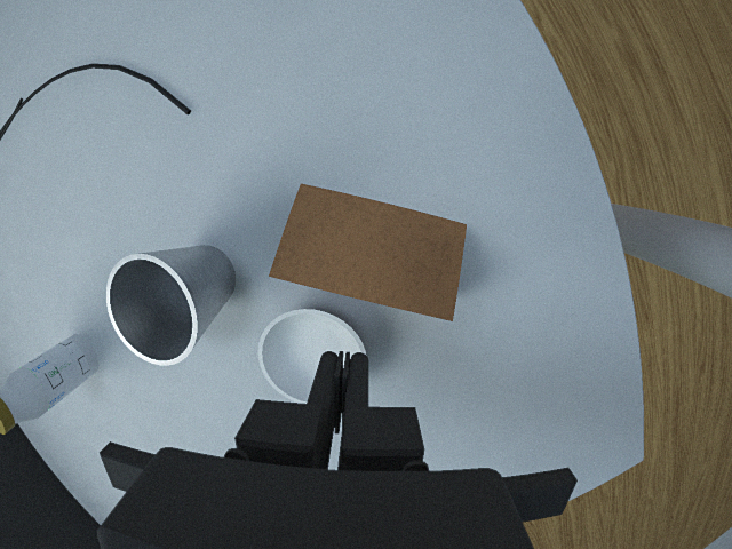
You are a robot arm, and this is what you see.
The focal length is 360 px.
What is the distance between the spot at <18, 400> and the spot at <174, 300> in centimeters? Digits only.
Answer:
17.2
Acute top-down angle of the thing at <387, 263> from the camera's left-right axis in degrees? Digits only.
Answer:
13
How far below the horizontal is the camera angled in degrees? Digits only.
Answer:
75
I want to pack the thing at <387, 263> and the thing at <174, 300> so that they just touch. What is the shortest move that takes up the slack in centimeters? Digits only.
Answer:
3.4
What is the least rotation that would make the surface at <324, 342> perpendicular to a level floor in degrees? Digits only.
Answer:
90
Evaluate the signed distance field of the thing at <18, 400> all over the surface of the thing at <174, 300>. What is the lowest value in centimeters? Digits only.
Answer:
13.5
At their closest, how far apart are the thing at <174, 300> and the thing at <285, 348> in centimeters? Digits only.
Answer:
3.2
